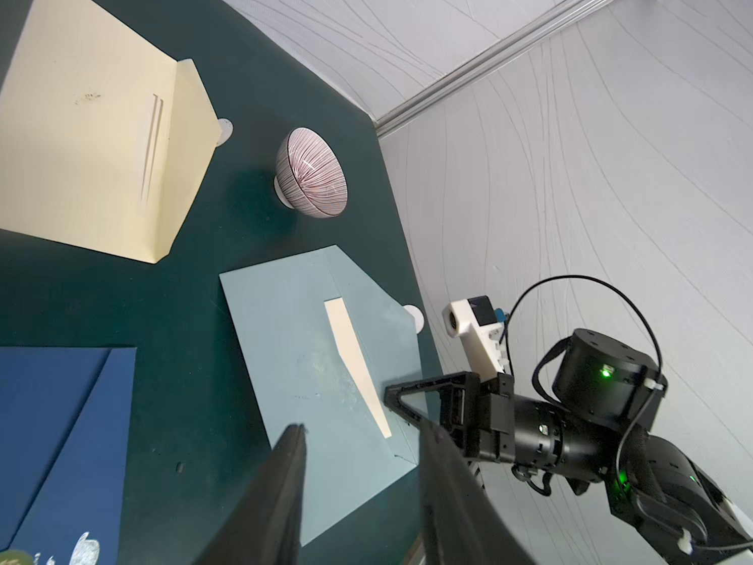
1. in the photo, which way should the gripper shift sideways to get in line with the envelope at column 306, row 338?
Left.
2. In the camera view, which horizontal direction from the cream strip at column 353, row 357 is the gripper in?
Right.
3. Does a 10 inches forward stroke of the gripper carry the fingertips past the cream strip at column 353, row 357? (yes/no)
Yes.
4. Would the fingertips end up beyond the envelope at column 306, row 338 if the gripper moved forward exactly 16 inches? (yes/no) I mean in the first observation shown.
Yes.
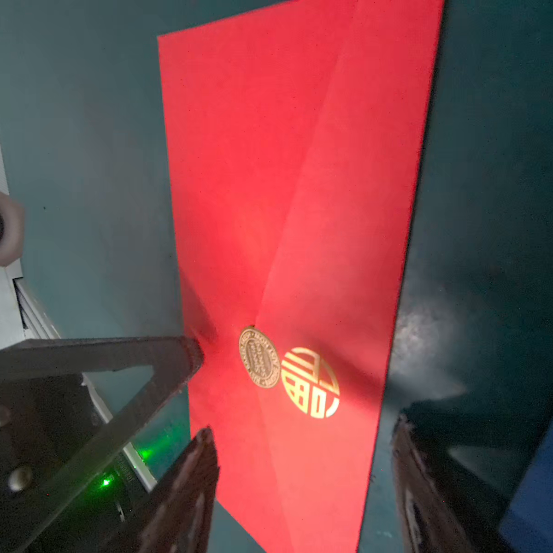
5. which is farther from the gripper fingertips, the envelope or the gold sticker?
The envelope.
